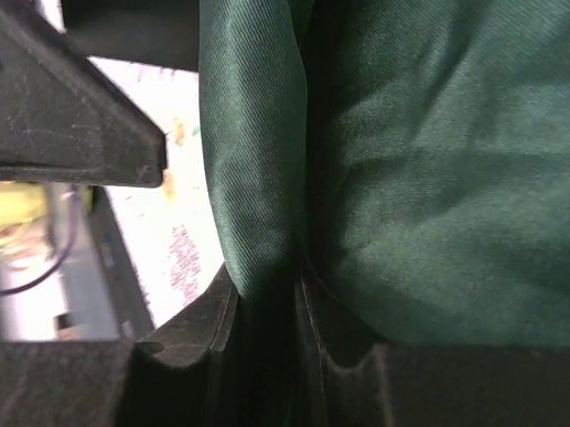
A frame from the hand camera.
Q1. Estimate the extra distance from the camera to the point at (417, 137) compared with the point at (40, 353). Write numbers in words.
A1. seventy-one millimetres

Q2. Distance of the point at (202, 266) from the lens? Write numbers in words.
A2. two hundred thirty millimetres

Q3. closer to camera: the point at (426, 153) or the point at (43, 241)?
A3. the point at (426, 153)

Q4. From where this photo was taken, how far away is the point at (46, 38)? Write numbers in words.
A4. seventy-five millimetres

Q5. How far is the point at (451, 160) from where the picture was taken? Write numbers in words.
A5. ninety-eight millimetres

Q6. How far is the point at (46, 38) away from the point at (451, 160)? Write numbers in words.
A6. eighty-five millimetres

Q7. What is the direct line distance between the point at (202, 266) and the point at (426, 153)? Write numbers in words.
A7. one hundred fifty-five millimetres

